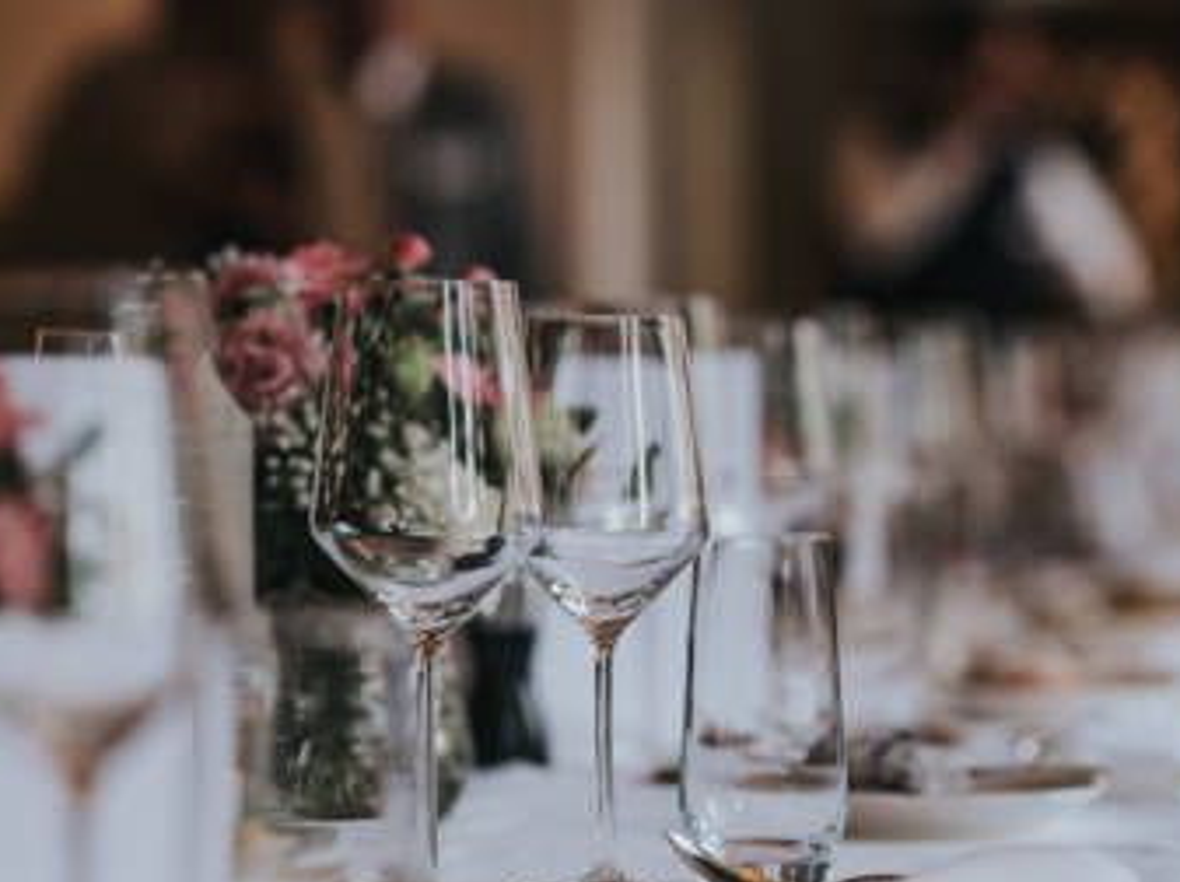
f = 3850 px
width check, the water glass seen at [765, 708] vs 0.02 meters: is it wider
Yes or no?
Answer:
yes
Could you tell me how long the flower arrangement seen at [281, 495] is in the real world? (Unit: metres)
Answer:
0.2 meters
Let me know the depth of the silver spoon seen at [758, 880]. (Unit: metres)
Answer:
1.4 meters
